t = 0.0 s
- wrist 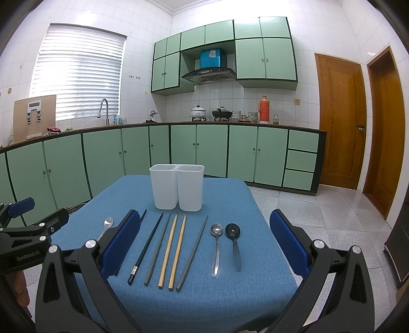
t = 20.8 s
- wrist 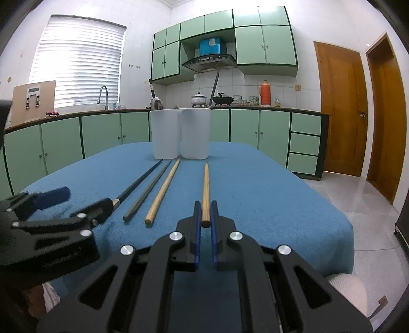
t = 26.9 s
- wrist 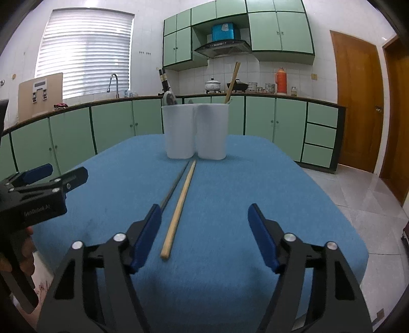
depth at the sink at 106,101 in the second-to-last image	1.61 m
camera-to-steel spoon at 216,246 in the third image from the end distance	0.30 m
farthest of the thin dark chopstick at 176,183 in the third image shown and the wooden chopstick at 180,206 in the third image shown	The thin dark chopstick
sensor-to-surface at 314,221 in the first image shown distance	1.11 m
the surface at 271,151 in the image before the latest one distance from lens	1.70 m
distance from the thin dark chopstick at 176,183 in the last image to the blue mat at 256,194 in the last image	0.12 m
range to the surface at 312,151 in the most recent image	1.44 m
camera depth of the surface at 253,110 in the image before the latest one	1.67 m
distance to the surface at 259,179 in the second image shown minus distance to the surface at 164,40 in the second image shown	-1.73 m
